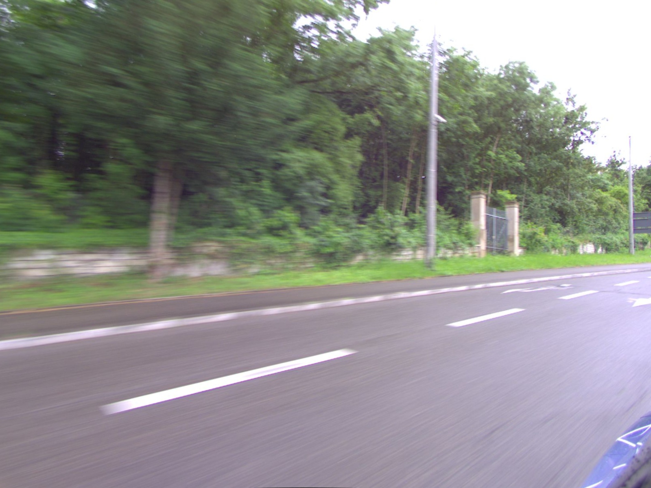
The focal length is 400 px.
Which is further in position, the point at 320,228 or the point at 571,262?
the point at 571,262

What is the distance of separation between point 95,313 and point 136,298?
1563 mm

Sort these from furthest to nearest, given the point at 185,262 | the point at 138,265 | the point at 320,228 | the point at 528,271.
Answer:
the point at 528,271, the point at 320,228, the point at 185,262, the point at 138,265

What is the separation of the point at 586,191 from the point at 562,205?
5.24 meters

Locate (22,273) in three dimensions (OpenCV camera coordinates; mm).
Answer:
(-7077, 673, 9084)

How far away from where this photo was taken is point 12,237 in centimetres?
880

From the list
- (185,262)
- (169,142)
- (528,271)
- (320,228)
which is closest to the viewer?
(169,142)

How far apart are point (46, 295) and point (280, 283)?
19.0 feet

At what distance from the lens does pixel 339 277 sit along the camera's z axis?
1377 cm

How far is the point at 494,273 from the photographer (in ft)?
60.6

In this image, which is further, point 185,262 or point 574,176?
point 574,176

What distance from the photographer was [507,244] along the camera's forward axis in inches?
1076

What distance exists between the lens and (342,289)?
1160 cm

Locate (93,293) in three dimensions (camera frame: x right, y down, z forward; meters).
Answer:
(-5.21, 1.06, 8.81)

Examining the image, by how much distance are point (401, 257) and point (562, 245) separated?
782 inches

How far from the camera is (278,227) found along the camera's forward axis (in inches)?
560

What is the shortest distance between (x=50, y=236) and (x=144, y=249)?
224 centimetres

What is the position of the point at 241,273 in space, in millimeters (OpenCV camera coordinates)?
(-2718, 921, 12909)

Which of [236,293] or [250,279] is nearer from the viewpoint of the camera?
[236,293]

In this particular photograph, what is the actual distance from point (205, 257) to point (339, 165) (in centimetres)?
828

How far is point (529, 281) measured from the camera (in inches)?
626

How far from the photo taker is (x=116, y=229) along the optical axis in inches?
429

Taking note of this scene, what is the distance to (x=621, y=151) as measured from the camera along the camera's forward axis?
186 ft
